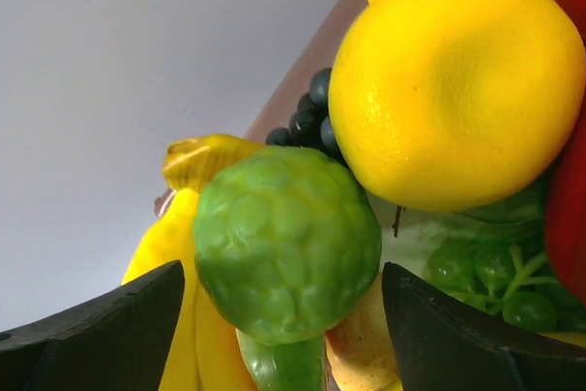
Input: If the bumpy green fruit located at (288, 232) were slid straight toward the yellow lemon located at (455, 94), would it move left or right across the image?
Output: Right
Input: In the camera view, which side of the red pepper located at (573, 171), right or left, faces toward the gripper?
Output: Left
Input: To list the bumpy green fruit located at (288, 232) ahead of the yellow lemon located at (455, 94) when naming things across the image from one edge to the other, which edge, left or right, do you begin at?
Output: Left
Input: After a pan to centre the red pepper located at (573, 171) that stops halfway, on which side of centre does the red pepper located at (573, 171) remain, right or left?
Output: Right
